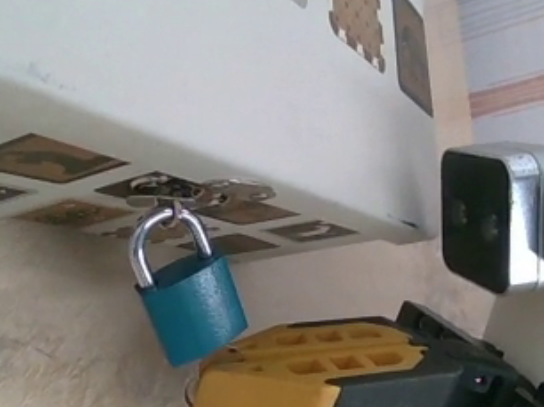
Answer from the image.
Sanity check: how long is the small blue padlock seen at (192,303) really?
around 4cm

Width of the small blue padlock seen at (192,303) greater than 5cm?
no

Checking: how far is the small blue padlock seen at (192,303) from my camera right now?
around 18cm

